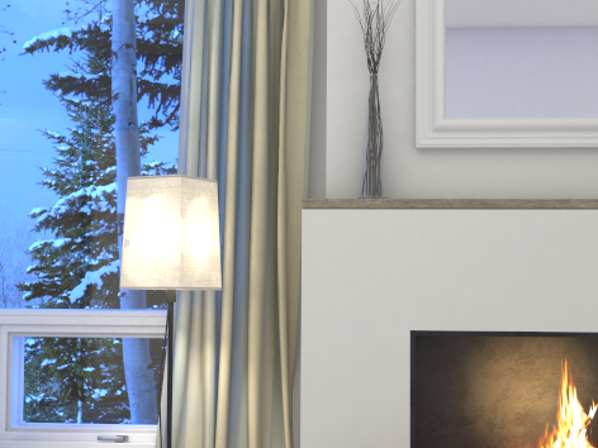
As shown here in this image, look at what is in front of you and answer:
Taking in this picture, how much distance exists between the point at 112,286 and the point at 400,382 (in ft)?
3.64

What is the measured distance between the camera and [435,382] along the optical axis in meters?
3.43

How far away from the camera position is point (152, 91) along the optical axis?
3663mm

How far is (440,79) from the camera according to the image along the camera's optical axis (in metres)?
3.10

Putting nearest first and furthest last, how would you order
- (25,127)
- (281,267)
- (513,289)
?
(513,289) < (281,267) < (25,127)

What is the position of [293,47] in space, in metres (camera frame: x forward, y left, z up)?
(3.50, 0.02, 0.55)

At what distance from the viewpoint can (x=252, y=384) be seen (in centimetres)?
340

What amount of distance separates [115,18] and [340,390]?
4.91 ft

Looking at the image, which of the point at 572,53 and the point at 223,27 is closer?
the point at 572,53

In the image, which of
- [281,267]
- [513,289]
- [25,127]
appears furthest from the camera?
[25,127]

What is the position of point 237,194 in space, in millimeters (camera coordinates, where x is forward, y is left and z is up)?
(3474, 191, 92)

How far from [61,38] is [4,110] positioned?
0.30m

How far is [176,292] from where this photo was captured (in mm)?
3509

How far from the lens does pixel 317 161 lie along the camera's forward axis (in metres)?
3.53

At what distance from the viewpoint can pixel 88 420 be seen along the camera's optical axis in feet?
11.6

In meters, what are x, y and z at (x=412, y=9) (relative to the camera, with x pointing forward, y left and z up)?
(3.15, -0.32, 0.60)

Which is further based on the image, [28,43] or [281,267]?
[28,43]

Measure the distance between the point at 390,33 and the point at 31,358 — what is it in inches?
60.4

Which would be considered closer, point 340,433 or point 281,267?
point 340,433

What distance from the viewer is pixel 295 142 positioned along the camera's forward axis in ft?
11.4

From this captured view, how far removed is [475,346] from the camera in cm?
343

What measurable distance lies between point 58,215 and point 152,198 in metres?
0.64

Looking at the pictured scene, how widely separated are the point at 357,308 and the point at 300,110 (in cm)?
76
